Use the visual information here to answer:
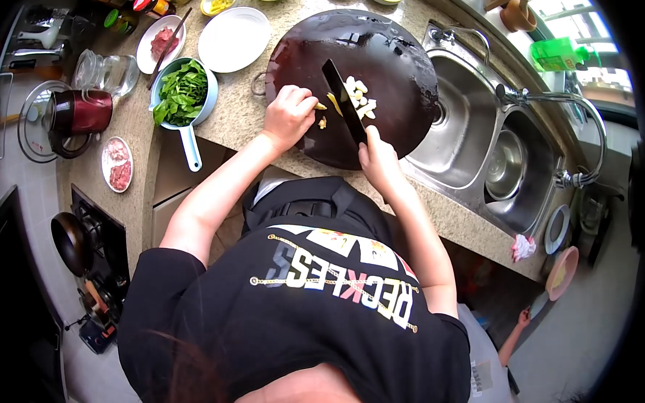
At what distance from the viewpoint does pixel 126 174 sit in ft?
1.581

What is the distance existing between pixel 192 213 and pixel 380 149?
0.322m

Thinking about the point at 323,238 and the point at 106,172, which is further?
the point at 106,172

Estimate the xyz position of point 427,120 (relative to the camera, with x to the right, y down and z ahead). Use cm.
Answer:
(23.3, -17.5, 43.1)

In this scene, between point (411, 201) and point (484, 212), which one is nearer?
point (411, 201)

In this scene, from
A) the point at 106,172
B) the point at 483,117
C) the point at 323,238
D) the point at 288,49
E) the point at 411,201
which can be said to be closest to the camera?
the point at 323,238

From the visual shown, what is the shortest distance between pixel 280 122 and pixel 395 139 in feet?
0.786

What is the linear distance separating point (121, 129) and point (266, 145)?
0.553 metres

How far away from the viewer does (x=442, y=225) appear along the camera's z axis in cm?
55.6

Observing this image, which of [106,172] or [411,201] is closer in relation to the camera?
[411,201]

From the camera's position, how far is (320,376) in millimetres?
141

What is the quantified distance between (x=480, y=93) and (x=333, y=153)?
0.605 m

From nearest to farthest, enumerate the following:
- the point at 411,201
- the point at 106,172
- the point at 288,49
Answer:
1. the point at 411,201
2. the point at 288,49
3. the point at 106,172

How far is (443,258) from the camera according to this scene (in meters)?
0.335

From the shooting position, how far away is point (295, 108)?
35.5 centimetres

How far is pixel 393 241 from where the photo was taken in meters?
0.394

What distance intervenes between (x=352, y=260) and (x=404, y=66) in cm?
41.8

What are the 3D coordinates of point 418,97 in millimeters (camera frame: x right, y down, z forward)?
(212, -222, 414)

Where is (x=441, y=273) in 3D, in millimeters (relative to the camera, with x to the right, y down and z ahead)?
(202, 120, 325)

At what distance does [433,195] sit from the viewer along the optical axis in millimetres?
527

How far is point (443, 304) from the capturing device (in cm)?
27.8

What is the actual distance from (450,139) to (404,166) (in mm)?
278

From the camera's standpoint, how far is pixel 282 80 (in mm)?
407
